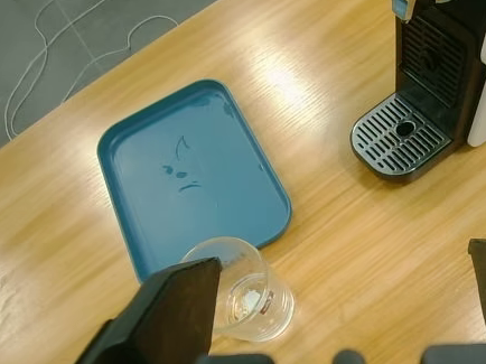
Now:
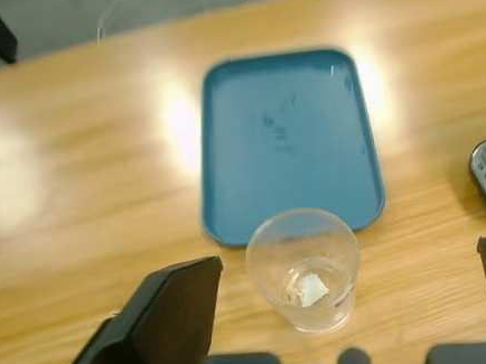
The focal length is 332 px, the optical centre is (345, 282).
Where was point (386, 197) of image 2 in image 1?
[292, 202]
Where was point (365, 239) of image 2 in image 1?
[288, 242]
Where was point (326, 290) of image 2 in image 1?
[267, 299]
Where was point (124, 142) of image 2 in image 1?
[48, 236]
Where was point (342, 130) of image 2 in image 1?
[236, 153]
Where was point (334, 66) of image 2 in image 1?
[210, 96]
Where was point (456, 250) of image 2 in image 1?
[368, 224]
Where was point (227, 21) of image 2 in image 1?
[102, 90]
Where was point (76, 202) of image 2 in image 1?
[25, 304]
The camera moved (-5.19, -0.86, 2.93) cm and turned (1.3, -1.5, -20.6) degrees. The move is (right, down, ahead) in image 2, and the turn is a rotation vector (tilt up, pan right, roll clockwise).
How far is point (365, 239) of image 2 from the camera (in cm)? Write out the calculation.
Same point in image 1: (288, 242)
Lens distortion: small
Corrected for the turn = (288, 242) rotated by (-1.3, 1.5, 20.6) degrees = (313, 234)
Shift in x = 313 - 365 = -52 px
Pixels from centre = 313 - 345 = -32 px
Depth = (focal length * move right - pixels from centre * move ahead) / shift = (332 * (-5.19) - (-32) * 2.93) / (-52) = (-1723.08 - (-93.76)) / (-52) = -1629.32 / (-52) = 31.3 cm
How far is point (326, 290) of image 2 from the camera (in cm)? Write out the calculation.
Same point in image 1: (267, 299)
Lens distortion: small
Corrected for the turn = (267, 299) rotated by (-1.3, 1.5, 20.6) degrees = (274, 279)
Shift in x = 274 - 326 = -52 px
Pixels from centre = 274 - 345 = -71 px
Depth = (focal length * move right - pixels from centre * move ahead) / shift = (332 * (-5.19) - (-71) * 2.93) / (-52) = (-1723.08 - (-208.03)) / (-52) = -1515.05 / (-52) = 29.1 cm
